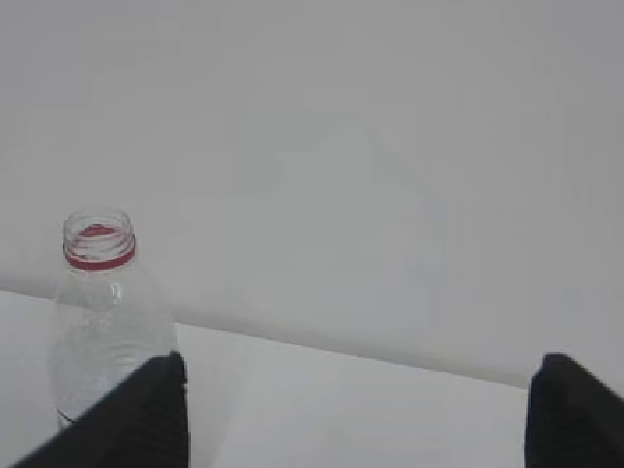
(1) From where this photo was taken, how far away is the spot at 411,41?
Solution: The camera is 43.3 centimetres from the spot at 411,41.
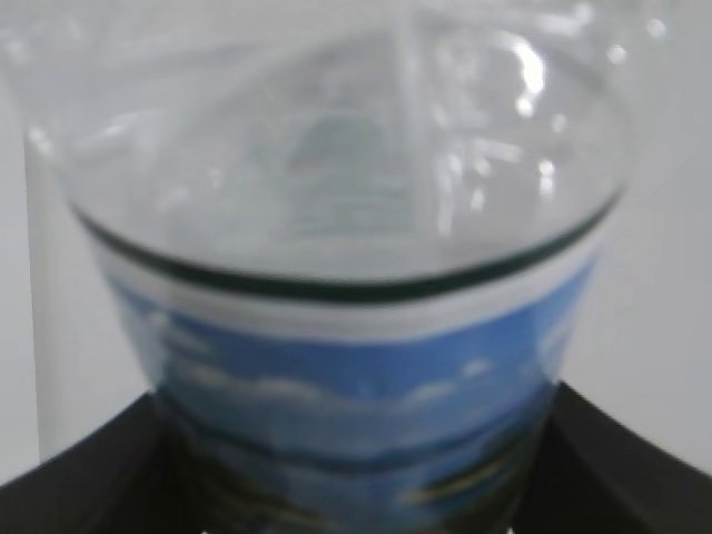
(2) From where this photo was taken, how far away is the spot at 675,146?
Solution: The camera is 33.3 centimetres from the spot at 675,146.
